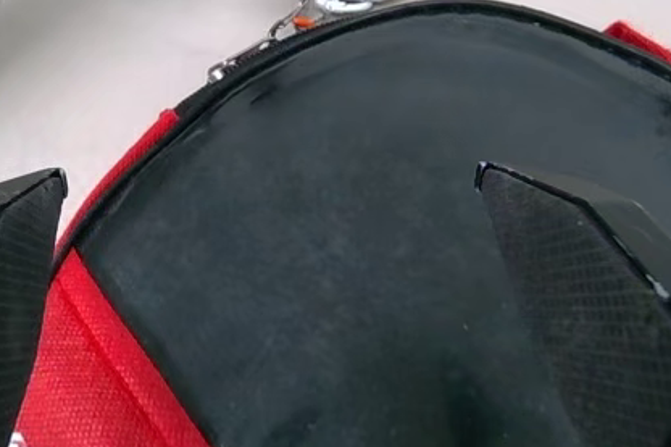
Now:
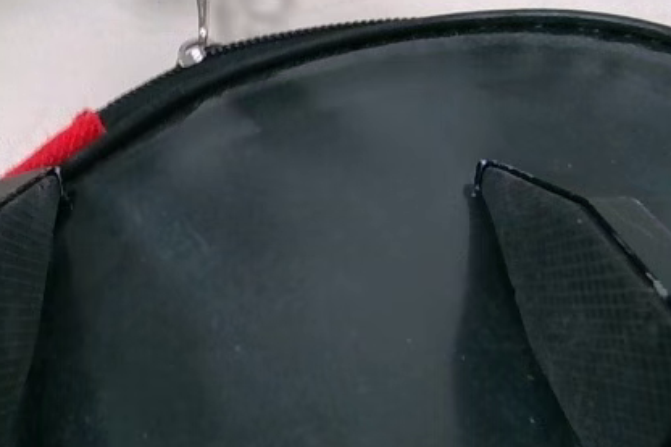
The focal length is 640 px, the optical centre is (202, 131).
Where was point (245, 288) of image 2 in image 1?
[263, 186]
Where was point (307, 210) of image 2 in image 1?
[290, 145]
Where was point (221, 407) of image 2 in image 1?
[258, 241]
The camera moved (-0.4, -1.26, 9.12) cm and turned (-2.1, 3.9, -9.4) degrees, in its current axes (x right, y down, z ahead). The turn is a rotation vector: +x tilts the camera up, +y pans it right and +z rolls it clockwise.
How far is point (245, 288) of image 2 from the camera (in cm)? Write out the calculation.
Match in image 1: (263, 186)
Lens distortion: small
Corrected for the turn = (263, 186) rotated by (2.1, -3.9, 9.4) degrees = (212, 168)
Disparity in y = 168 - 288 = -120 px
Pixels from centre = 168 - 131 = 37 px
Depth = (focal length * move down - pixels from centre * move ahead) / disparity = (640 * (-1.26) - 37 * 9.12) / (-120) = (-806.4 - 337.44) / (-120) = -1143.84 / (-120) = 9.5 cm
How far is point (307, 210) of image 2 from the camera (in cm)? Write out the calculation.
Match in image 1: (290, 145)
Lens distortion: small
Corrected for the turn = (290, 145) rotated by (2.1, -3.9, 9.4) degrees = (245, 132)
Disparity in y = 132 - 210 = -78 px
Pixels from centre = 132 - 131 = 1 px
Depth = (focal length * move down - pixels from centre * move ahead) / disparity = (640 * (-1.26) - 1 * 9.12) / (-78) = (-806.4 - 9.12) / (-78) = -815.52 / (-78) = 10.5 cm
